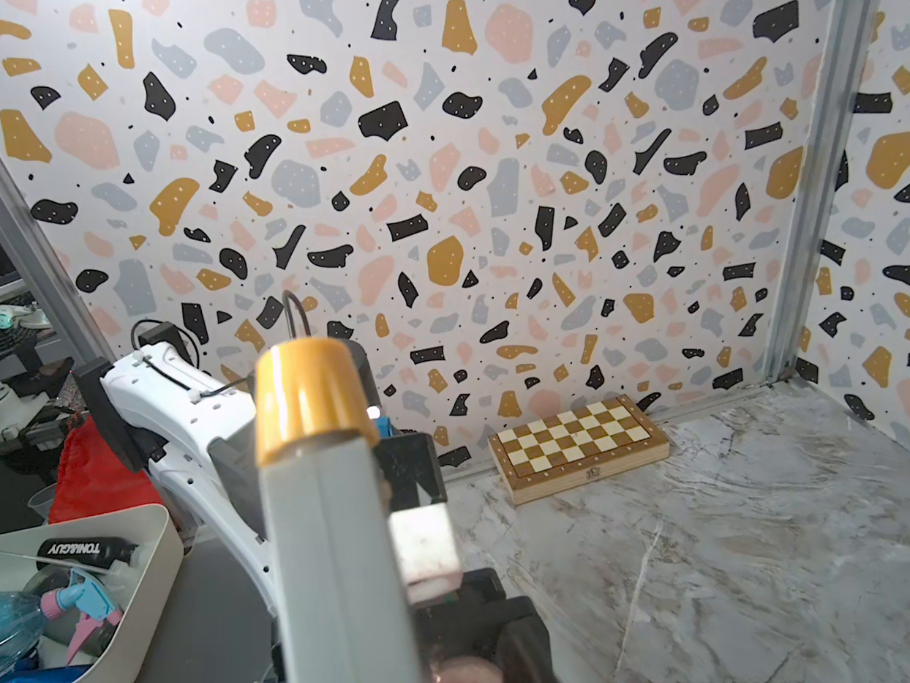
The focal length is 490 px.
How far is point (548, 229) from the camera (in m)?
0.694
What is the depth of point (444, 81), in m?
0.592
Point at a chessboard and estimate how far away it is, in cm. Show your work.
Position in the image: (601, 439)
Opposite edges: (501, 470), (653, 423)
Size in the image = sqrt((653 - 501)^2 + (470 - 423)^2) = 159 px
Physical size ≈ 24.1 cm
Depth = focal length * physical size / size in the image = 490 * 24.1 / 159 = 74.3 cm
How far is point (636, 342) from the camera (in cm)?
80.4
